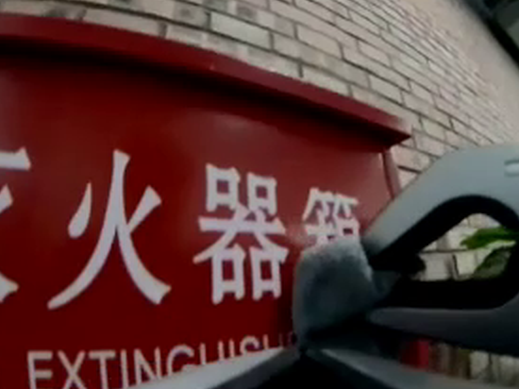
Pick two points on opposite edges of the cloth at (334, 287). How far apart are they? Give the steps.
Real span: about 3.8 cm
Edges: (313, 246), (350, 318)
Span in the image = sqrt((350 - 313)^2 + (318 - 246)^2) = 81 px
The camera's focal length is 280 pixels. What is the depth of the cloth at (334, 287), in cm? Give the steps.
Distance from the camera = focal length * real span / span in the image = 280 * 3.8 / 81 = 13.1 cm
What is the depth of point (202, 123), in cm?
14.1
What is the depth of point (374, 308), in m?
0.129
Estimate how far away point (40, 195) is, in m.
0.094
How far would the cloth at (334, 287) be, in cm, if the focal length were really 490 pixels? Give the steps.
Distance from the camera = focal length * real span / span in the image = 490 * 3.8 / 81 = 23.0 cm
